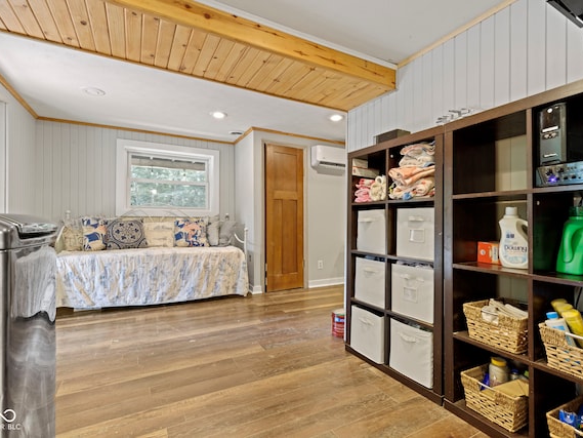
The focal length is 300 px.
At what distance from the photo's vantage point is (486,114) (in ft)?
4.64

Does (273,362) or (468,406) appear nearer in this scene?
(468,406)

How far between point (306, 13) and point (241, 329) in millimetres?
2509

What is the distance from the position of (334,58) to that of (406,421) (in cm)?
219

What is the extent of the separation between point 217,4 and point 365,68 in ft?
3.38

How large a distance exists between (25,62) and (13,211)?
147 cm

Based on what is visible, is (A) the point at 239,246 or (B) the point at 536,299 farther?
(A) the point at 239,246

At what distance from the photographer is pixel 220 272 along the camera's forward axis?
12.6ft

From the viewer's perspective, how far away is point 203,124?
386 centimetres

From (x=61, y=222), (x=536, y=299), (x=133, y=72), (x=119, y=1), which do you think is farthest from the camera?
(x=61, y=222)

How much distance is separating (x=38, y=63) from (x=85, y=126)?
5.83ft

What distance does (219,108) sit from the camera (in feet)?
10.7

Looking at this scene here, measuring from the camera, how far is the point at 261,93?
2627 millimetres

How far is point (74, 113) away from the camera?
11.6ft

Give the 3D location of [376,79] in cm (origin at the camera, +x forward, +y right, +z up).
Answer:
(218, 62, 101)

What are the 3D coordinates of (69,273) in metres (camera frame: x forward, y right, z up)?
(3.28, -2.33, -0.57)

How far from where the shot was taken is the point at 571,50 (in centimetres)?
135

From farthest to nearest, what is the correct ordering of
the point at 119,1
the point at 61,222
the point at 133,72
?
the point at 61,222
the point at 133,72
the point at 119,1

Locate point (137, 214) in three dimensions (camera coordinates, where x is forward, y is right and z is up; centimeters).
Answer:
(425, -210, 6)

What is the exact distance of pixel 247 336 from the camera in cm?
264

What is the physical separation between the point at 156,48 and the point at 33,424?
1.92 m

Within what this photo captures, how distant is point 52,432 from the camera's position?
3.63 feet

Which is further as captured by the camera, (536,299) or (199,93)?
(199,93)
